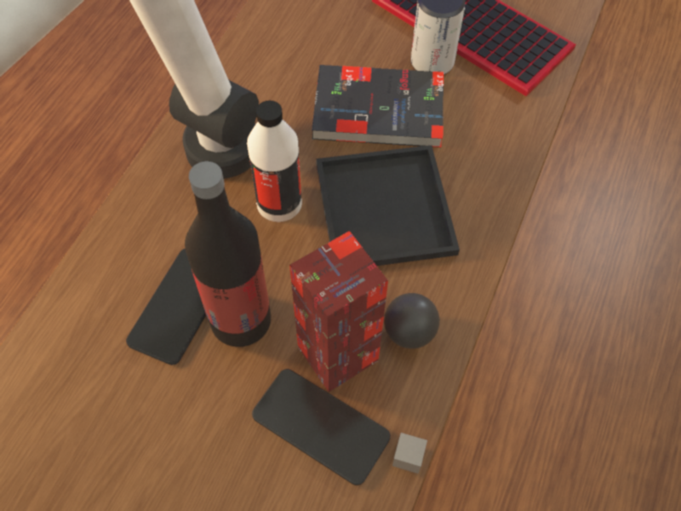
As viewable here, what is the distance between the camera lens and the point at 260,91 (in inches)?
45.11

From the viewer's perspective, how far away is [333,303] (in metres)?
0.739

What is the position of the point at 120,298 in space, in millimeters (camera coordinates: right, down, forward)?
(-277, 54, 970)

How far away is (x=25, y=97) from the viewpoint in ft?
6.555

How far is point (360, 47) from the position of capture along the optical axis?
3.913 feet

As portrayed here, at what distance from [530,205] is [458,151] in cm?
79.9

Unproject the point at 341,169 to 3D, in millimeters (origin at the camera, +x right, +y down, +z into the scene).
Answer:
(2, -119, 1070)

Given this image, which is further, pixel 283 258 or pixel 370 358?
pixel 283 258

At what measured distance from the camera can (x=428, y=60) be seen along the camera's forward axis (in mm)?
1131

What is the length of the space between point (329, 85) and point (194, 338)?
42.7 centimetres

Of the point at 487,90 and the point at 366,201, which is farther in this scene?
the point at 487,90

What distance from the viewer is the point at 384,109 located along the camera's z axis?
43.42 inches

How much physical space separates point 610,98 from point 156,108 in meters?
1.181

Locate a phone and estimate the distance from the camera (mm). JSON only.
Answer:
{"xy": [322, 426], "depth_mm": 880}

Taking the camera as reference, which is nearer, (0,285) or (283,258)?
(283,258)

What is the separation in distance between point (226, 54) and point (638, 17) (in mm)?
1452

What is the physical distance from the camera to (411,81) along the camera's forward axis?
1130mm

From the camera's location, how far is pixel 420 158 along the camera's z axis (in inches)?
42.54
